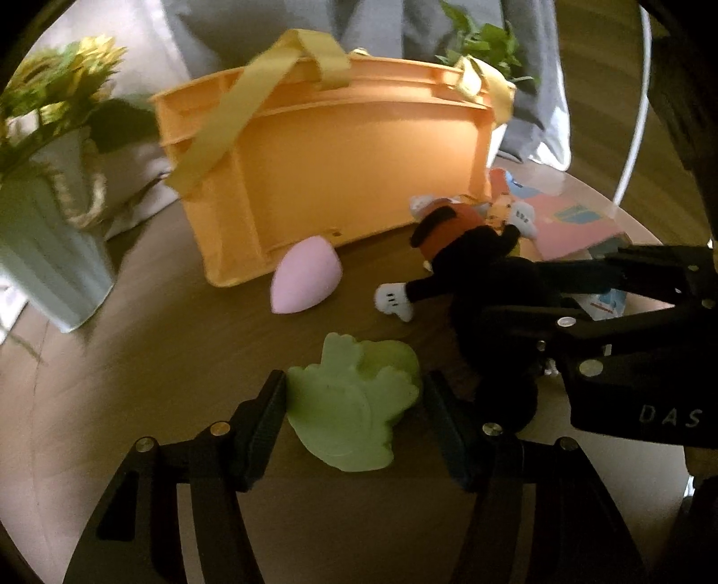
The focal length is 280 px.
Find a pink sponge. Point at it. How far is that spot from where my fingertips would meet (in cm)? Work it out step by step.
Where the fingertips would meet: pixel (355, 377), depth ≈ 13.1 cm
Pink sponge: pixel (305, 279), depth ≈ 15.5 cm
Ahead = object depth - fingertip depth = 15.5 - 13.1 = 2.4 cm
Right of the fingertips ≈ -2.8 cm
Down from the fingertips ≈ -5.0 cm
Total distance = sqrt(ahead^2 + right^2 + down^2) = sqrt(2.4^2 + (-2.8)^2 + (-5.0)^2) = 6.2 cm
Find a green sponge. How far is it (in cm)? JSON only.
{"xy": [355, 404], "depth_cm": 9.7}
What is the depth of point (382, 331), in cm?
16.0
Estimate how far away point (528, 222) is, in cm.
13.9
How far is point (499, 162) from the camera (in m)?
0.399
